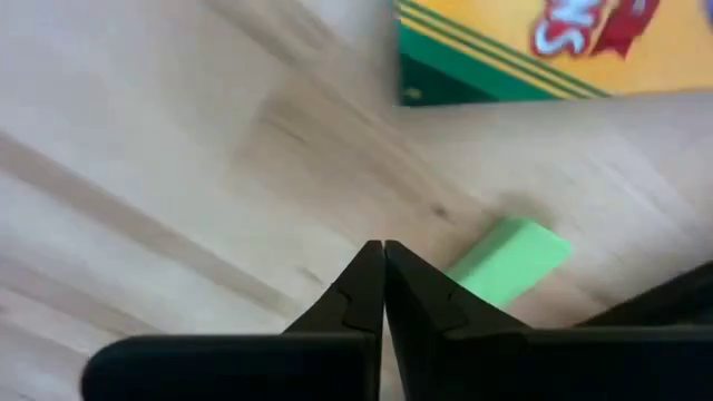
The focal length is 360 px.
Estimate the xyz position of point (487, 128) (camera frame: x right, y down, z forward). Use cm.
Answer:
(3.9, -2.0, 10.6)

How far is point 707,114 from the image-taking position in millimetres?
96

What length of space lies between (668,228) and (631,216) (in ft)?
0.045

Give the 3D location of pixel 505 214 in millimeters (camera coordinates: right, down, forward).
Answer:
(51, 5, 122)

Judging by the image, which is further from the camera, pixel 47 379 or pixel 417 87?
pixel 47 379

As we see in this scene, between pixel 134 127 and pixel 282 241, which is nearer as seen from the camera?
pixel 134 127

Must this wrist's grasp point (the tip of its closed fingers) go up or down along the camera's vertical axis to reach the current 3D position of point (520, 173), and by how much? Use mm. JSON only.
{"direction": "up", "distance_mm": 26}

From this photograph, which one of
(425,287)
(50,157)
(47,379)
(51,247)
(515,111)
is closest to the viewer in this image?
(425,287)

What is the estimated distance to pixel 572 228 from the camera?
0.122 metres

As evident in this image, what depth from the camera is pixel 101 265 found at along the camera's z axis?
16.1 centimetres

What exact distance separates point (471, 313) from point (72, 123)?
137mm

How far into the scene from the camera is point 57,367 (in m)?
0.216

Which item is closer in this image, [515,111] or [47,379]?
[515,111]

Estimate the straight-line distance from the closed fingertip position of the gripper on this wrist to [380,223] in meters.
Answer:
0.023

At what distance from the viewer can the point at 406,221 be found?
128 millimetres

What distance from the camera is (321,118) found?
11.1 centimetres

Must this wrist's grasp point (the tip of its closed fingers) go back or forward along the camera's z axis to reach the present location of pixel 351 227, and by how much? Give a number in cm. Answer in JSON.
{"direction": "forward", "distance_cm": 2.4}

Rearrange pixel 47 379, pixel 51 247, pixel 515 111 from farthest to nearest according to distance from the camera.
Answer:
1. pixel 47 379
2. pixel 51 247
3. pixel 515 111

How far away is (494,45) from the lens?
0.085 metres

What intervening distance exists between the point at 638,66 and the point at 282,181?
10.3 cm

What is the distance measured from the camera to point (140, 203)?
13.8 centimetres

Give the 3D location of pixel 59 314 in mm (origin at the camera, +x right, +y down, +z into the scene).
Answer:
(-152, 60, 186)

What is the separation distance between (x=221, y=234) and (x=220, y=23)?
77 millimetres

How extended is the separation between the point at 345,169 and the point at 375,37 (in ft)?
0.137

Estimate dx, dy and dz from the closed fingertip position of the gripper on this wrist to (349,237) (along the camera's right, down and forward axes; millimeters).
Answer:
(-12, -4, 26)

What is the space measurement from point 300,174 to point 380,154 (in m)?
0.028

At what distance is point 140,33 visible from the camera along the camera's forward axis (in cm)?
10.2
